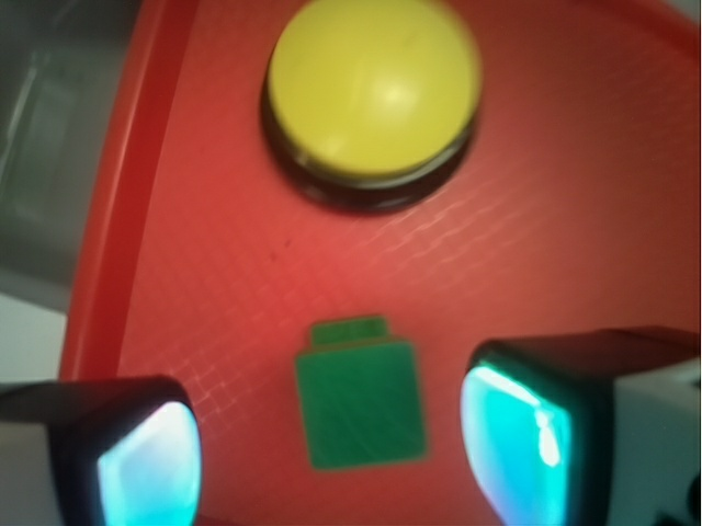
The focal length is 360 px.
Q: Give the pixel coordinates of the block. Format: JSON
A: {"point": [360, 399]}
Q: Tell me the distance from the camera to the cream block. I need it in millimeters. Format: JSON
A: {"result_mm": null}
